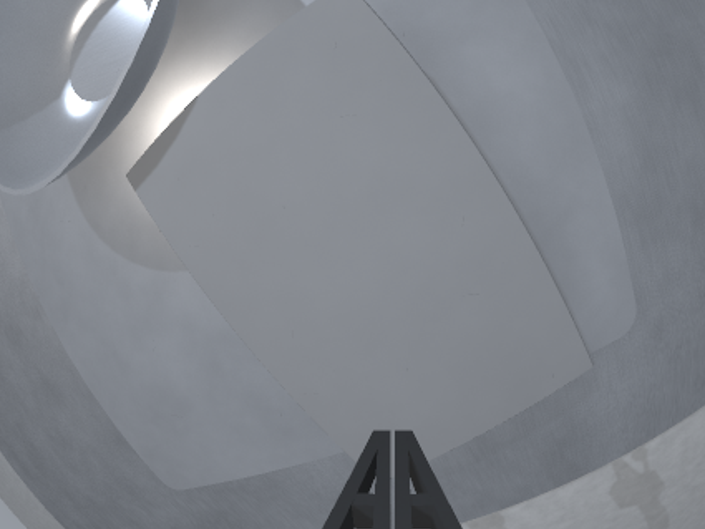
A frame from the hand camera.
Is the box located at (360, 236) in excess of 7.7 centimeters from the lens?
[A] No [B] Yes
[B]
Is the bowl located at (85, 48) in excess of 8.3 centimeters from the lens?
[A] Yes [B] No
[A]
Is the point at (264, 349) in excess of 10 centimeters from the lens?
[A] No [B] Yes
[B]
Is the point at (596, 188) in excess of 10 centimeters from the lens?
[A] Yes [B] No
[A]
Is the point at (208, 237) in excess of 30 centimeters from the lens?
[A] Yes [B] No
[B]
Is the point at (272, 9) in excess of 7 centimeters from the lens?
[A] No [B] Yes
[B]
